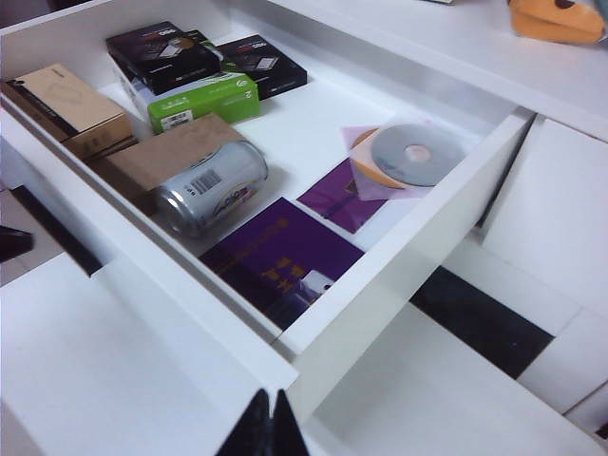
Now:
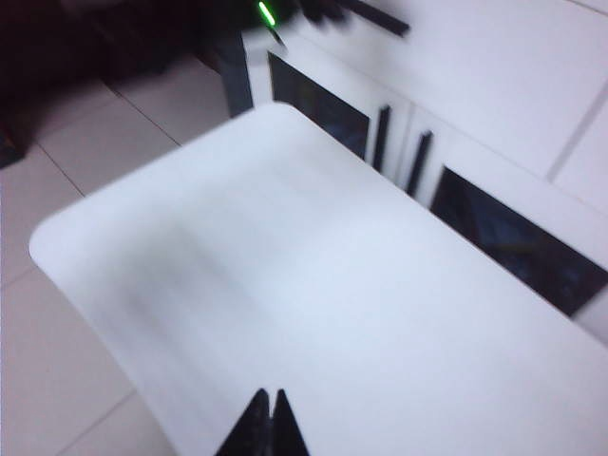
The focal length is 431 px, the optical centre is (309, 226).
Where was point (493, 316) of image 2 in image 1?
[440, 381]
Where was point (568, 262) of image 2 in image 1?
[504, 321]
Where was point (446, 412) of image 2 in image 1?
out of view
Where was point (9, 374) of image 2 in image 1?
out of view
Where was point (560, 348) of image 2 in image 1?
[506, 409]
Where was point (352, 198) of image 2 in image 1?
hidden
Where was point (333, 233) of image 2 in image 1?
hidden
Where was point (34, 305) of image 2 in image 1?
out of view
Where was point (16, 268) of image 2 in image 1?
out of view
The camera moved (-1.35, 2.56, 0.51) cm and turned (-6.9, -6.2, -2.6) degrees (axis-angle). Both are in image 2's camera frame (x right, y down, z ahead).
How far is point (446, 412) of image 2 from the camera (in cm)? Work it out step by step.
Match in image 1: out of view, so can't triangulate
Estimated depth ≈ 47.4 cm
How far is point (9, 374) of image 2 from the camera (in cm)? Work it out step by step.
Match in image 1: out of view, so can't triangulate
Estimated depth ≈ 129.2 cm
